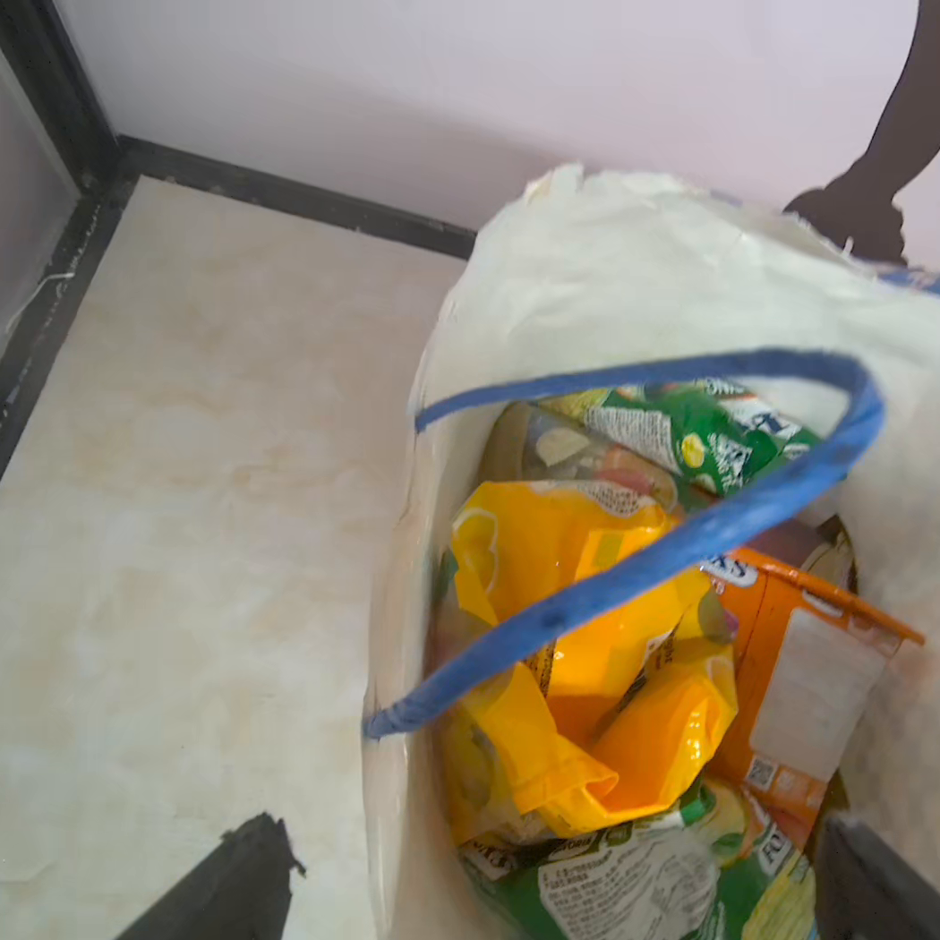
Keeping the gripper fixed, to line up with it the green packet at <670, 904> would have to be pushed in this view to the left.
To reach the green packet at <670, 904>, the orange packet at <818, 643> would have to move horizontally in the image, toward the left.
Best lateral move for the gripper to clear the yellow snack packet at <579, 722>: left.
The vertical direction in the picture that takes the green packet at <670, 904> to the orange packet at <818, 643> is up.
